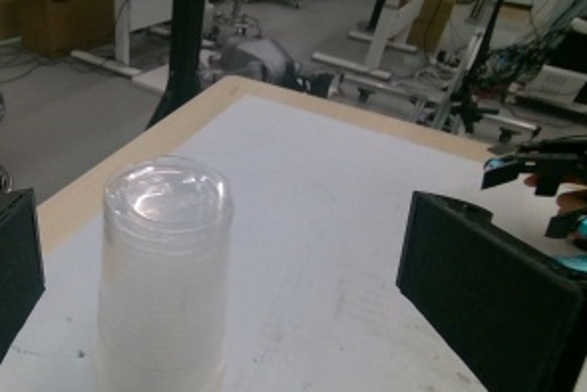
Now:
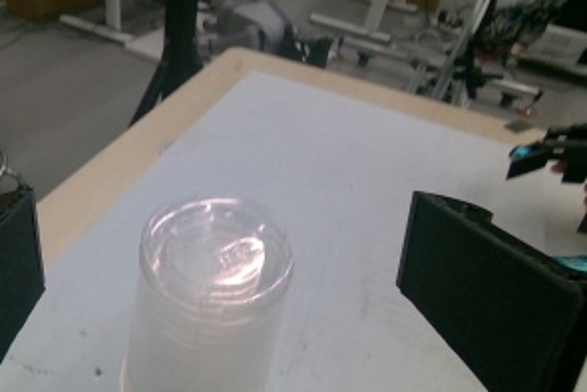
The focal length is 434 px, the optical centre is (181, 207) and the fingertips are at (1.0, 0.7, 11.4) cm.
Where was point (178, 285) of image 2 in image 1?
[131, 222]
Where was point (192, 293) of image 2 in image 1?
[142, 227]
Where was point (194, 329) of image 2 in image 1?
[148, 261]
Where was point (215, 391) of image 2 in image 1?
[169, 328]
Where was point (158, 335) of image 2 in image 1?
[117, 272]
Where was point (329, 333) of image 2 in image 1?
[304, 327]
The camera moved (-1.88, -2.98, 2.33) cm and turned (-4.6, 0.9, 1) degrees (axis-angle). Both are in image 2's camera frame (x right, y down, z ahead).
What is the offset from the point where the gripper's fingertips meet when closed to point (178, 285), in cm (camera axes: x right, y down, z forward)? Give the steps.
Match in image 1: (131, 222)
Lens distortion: small
With the camera's turn undone = (131, 222) rotated by (4.6, -0.9, -1) degrees = (124, 188)
Shift in y = 188 − 285 = -97 px
Pixels from centre = 188 − 207 = -19 px
Depth = (focal length × move down − pixels from centre × move ahead) ÷ shift = (434 × (-2.98) − (-19) × 2.33) ÷ (-97) = (-1293.32 − (-44.27)) ÷ (-97) = -1249.05 ÷ (-97) = 12.9 cm
Right of the camera = (x − centre x) × depth ÷ focal length = (178 − 181) × 12.9 ÷ 434 = -0.1 cm
Down from the camera = (y − centre y) × depth ÷ focal length = (285 − 207) × 12.9 ÷ 434 = 2.3 cm
Offset = (right, down, depth) − fingertips = (-0.1, 2.3, 12.9) − (1.0, 0.7, 11.4) = (-1.1, 1.6, 1.5) cm
Would closing now pinch that exact spot? no
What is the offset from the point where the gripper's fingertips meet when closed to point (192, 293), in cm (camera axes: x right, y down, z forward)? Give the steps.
Match in image 1: (142, 227)
Lens distortion: small
With the camera's turn undone = (142, 227) rotated by (4.6, -0.9, -1) degrees = (135, 193)
Shift in y = 193 − 293 = -100 px
Pixels from centre = 193 − 207 = -14 px
Depth = (focal length × move down − pixels from centre × move ahead) ÷ shift = (434 × (-2.98) − (-14) × 2.33) ÷ (-100) = (-1293.32 − (-32.62)) ÷ (-100) = -1260.7 ÷ (-100) = 12.6 cm
Right of the camera = (x − centre x) × depth ÷ focal length = (192 − 181) × 12.6 ÷ 434 = 0.3 cm
Down from the camera = (y − centre y) × depth ÷ focal length = (293 − 207) × 12.6 ÷ 434 = 2.5 cm
Offset = (right, down, depth) − fingertips = (0.3, 2.5, 12.6) − (1.0, 0.7, 11.4) = (-0.7, 1.8, 1.2) cm
Would closing now pinch that exact spot? no
